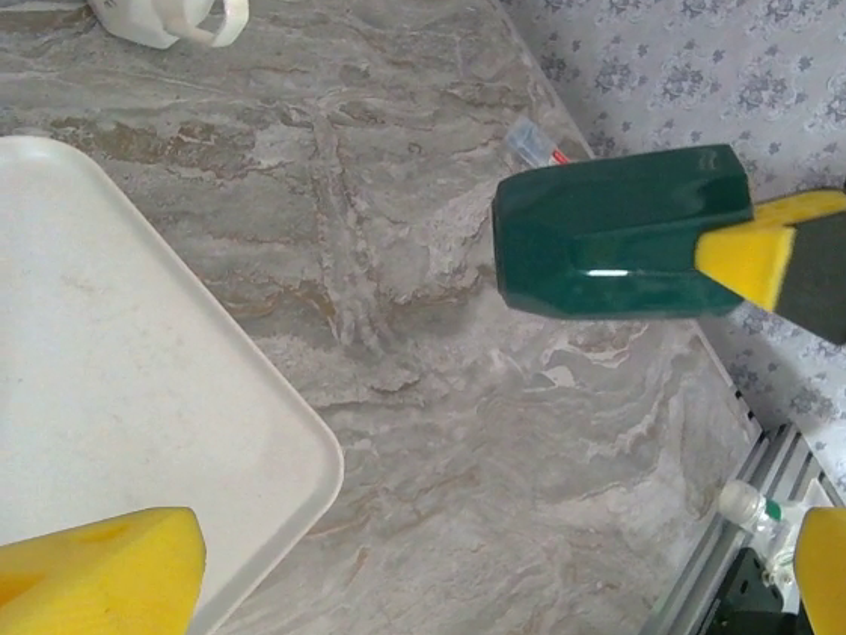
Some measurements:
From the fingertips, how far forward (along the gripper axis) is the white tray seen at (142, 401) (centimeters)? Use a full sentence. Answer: The fingertips would draw level with the white tray after a forward move of 20 cm.
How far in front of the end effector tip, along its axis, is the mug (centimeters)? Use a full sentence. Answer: Along where the gripper points, the separation between its tips and the mug is 32 cm.
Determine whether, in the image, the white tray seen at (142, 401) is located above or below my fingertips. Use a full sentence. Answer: The white tray seen at (142, 401) appears above the fingertips in the image.
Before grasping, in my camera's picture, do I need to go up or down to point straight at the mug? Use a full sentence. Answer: Seen from the hand camera, aiming at the mug calls for a shift up.
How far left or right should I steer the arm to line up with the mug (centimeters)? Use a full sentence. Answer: Measured left/right from the fingertips, the mug sits 21 cm to the left.
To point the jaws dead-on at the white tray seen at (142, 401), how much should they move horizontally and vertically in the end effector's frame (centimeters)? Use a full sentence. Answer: The alignment correction needed for the white tray seen at (142, 401) in the gripper frame is 19 cm to the left and 11 cm down.
